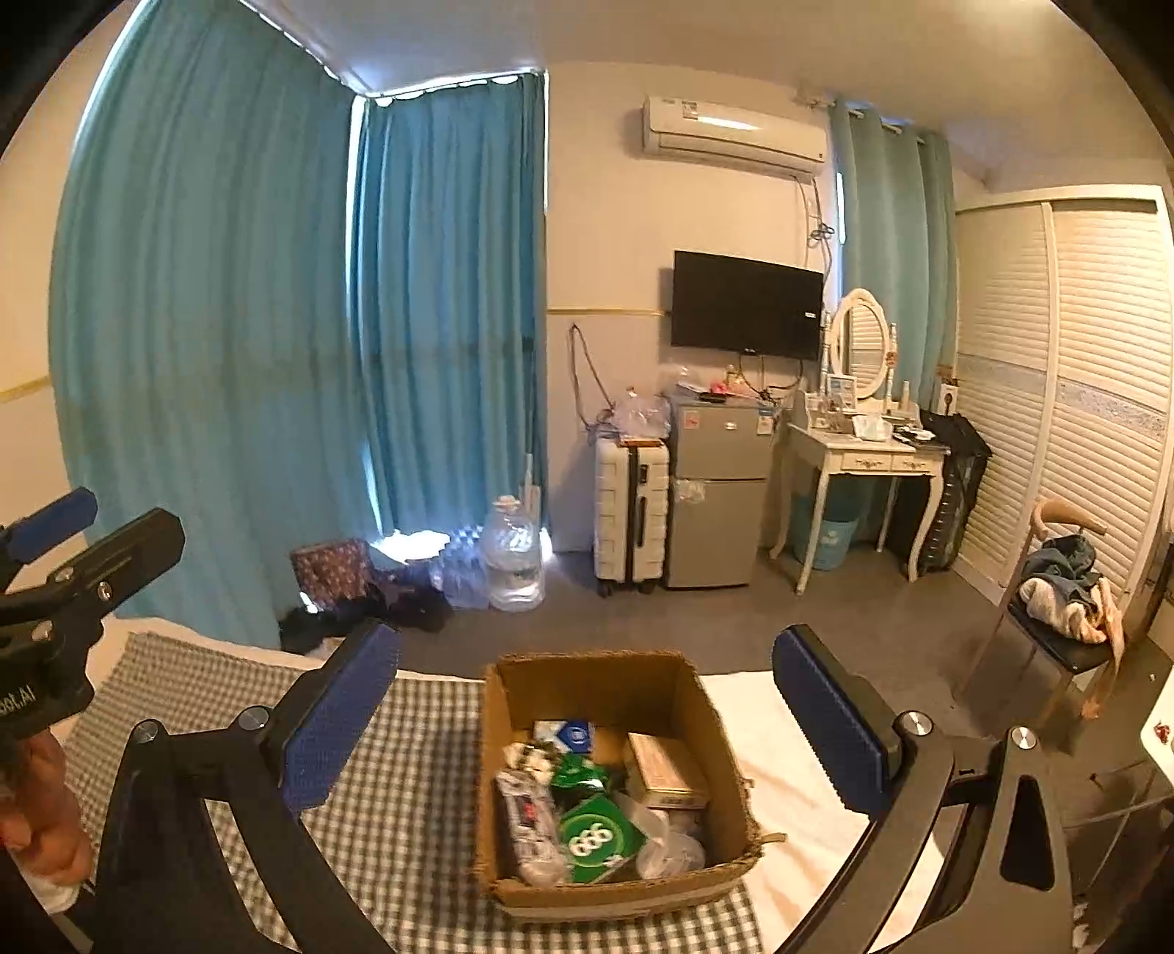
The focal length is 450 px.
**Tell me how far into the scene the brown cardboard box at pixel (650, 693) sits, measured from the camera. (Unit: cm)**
About 51.6 centimetres.

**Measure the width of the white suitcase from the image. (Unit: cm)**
I'd estimate 28.4 centimetres.

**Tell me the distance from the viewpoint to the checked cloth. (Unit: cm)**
Roughly 38.4 centimetres.

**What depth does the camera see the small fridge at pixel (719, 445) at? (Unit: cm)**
It's 170.3 centimetres away.

